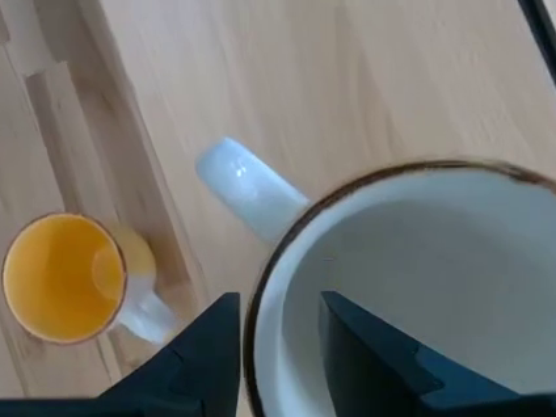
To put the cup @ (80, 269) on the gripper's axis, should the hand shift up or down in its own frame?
down
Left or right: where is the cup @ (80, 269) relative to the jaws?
left
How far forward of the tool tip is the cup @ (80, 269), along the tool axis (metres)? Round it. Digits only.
0.22
